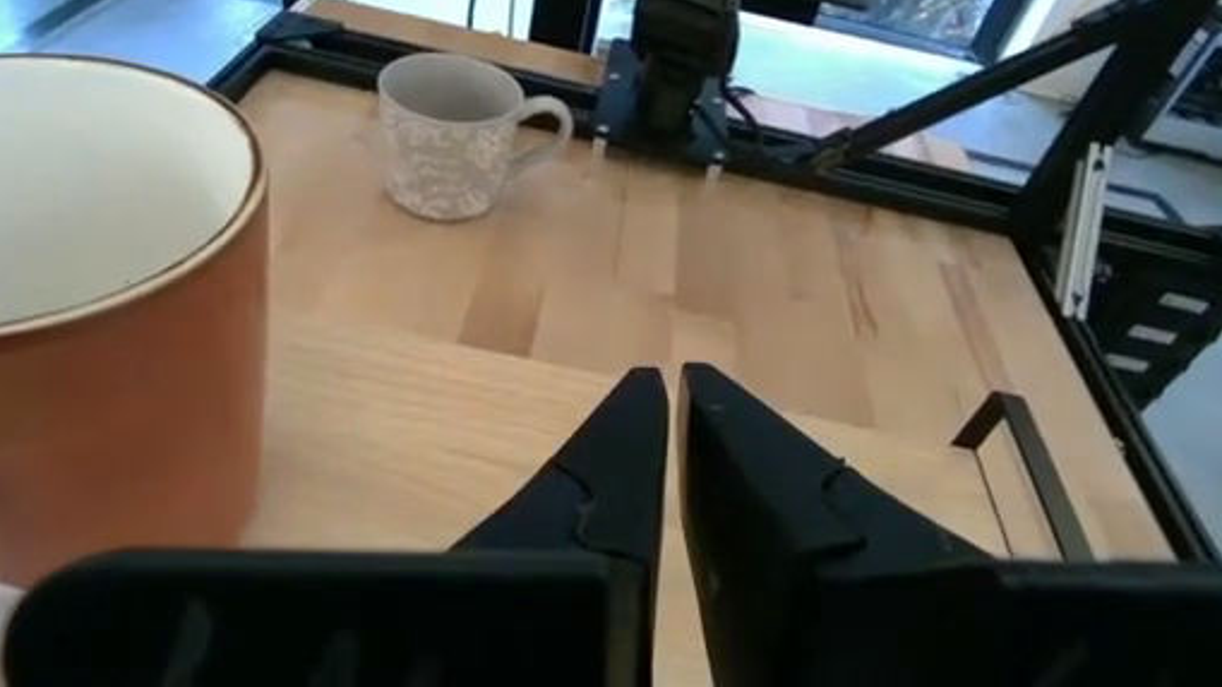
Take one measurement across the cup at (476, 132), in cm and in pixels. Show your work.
Actual size ≈ 11.9 cm
Edges: (476, 61), (476, 214)
Size in pixels = 214 − 61 = 153 px
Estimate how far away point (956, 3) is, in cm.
355.8
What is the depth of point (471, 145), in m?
0.56
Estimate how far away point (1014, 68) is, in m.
0.66
